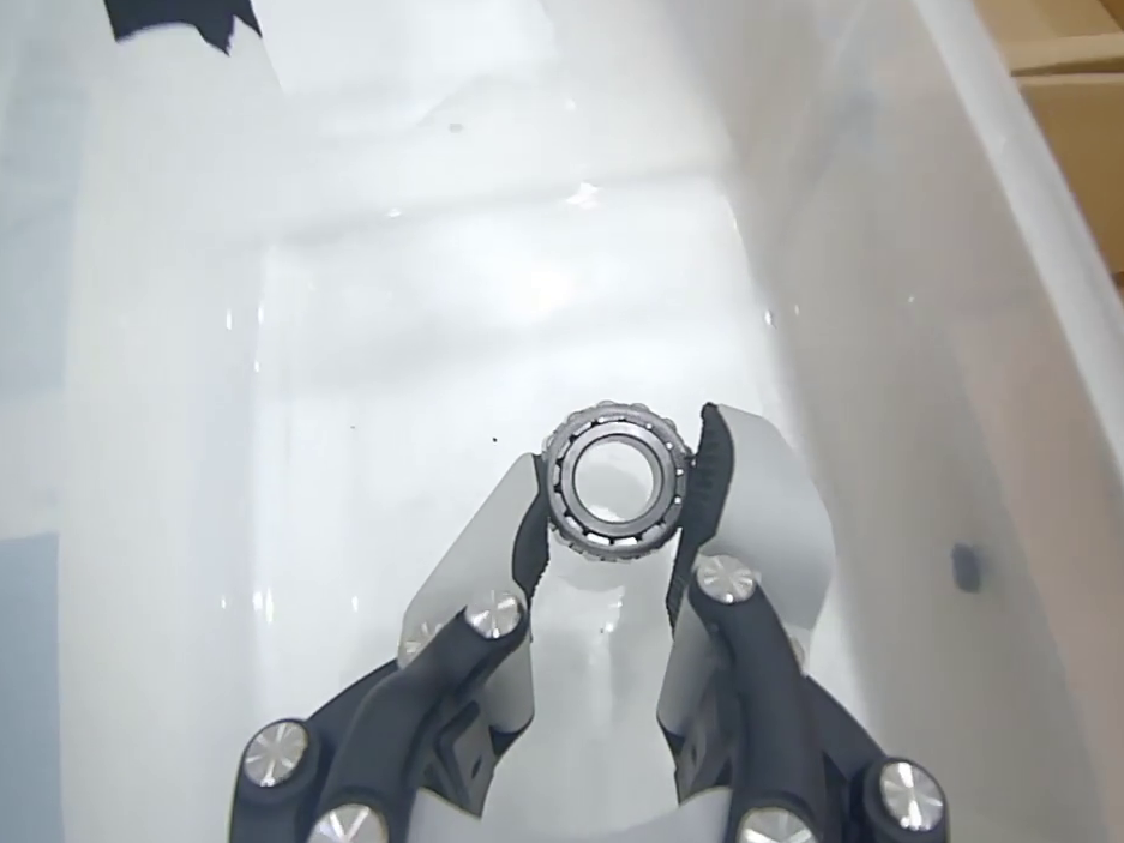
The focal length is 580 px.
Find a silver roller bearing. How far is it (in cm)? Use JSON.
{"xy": [653, 512], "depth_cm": 12.2}
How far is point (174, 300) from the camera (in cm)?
18.5
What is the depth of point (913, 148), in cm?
11.2
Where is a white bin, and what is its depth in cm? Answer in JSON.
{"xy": [669, 130], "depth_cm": 18.6}
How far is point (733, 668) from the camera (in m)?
0.077
